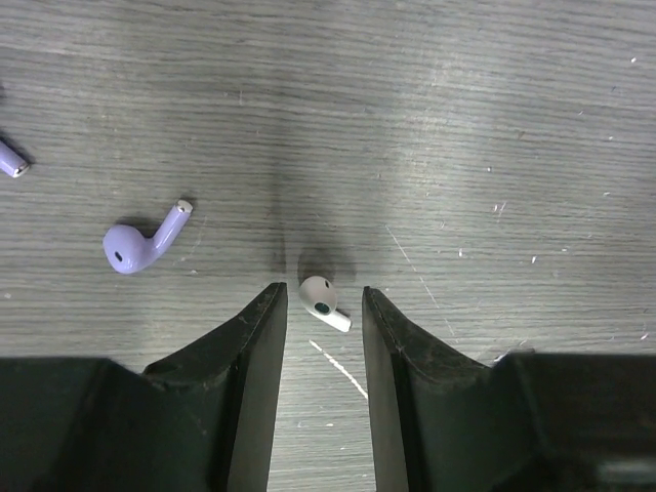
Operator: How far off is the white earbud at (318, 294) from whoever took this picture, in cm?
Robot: Close to 16 centimetres.
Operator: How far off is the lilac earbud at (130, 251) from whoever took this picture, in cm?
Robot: Close to 13 centimetres.
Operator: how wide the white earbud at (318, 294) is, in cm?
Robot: That'd be about 1 centimetre.
